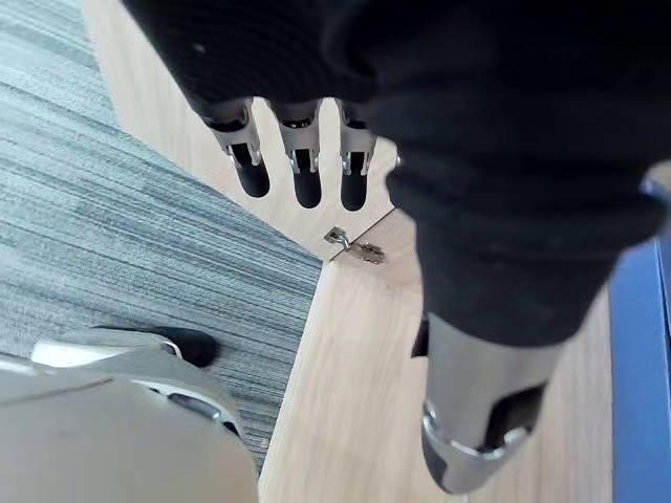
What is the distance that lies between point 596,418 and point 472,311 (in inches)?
10.16

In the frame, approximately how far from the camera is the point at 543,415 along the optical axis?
0.688ft

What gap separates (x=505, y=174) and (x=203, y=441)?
0.14m

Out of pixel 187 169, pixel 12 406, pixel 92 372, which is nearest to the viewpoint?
pixel 12 406

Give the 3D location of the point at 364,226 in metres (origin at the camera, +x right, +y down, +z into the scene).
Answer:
(0.028, -0.051, 0.473)

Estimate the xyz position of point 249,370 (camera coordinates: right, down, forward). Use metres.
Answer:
(-0.177, 0.201, 0.584)

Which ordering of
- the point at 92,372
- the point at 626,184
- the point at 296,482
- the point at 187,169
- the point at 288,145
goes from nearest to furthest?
the point at 626,184, the point at 92,372, the point at 288,145, the point at 296,482, the point at 187,169

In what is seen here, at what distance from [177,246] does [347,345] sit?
36.6 centimetres

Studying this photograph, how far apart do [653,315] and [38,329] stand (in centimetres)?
75.1

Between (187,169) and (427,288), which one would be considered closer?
(427,288)

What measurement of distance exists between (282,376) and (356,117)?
56.6 cm

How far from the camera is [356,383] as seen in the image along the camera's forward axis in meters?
0.58

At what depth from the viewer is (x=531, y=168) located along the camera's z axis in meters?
0.04

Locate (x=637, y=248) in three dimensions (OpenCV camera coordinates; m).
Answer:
(0.243, -0.010, 0.265)

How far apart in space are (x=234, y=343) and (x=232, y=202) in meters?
0.28

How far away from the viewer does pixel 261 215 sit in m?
0.60

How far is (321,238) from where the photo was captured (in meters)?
0.56

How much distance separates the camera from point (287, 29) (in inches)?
2.11

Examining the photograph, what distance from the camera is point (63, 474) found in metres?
0.09

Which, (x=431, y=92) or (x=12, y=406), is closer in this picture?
(x=431, y=92)

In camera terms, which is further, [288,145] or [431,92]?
[288,145]

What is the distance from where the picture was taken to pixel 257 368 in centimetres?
59.1

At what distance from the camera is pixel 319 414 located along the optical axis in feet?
1.78
